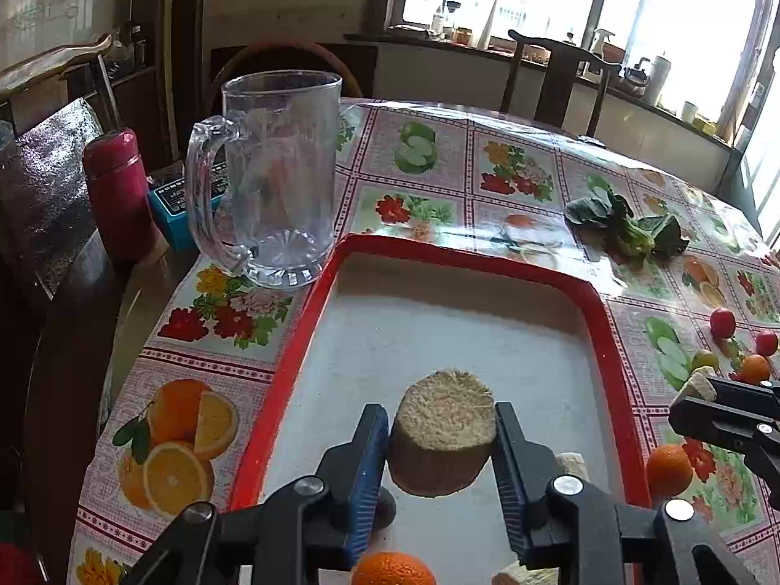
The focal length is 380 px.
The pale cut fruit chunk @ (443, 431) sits four inches from the camera.
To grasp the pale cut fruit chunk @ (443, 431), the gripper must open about one inch.
